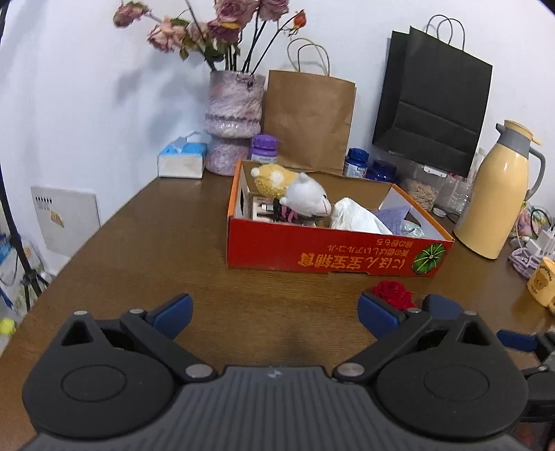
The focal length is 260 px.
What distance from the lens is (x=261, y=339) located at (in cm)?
23.3

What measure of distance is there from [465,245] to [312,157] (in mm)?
425

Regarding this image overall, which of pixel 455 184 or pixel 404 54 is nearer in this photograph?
pixel 404 54

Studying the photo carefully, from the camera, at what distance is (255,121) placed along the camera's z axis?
54.0cm

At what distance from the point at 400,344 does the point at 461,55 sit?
700mm

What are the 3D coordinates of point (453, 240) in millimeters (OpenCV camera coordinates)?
(270, 14, 328)

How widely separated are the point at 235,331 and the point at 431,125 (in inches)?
23.39

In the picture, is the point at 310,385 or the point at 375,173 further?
the point at 375,173

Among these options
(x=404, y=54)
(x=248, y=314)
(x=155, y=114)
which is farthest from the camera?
(x=155, y=114)

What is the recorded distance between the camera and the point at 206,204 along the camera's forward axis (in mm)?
454

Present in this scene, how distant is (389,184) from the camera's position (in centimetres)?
51.4

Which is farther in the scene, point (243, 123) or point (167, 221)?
point (243, 123)

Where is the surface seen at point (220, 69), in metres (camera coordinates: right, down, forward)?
(-0.128, -0.372, 0.503)

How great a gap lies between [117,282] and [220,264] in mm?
132

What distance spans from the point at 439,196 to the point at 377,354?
806 millimetres

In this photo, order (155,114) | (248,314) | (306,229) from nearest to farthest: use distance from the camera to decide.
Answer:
(248,314), (306,229), (155,114)

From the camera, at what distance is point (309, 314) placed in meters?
0.270

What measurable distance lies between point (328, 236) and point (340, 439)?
26.6 centimetres

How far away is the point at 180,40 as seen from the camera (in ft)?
1.205

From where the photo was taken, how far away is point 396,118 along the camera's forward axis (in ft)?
1.630

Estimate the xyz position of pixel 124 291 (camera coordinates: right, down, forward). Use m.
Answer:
(-0.170, 0.067, 0.251)

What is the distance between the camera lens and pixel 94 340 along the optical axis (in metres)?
0.063

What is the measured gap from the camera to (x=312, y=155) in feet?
1.921
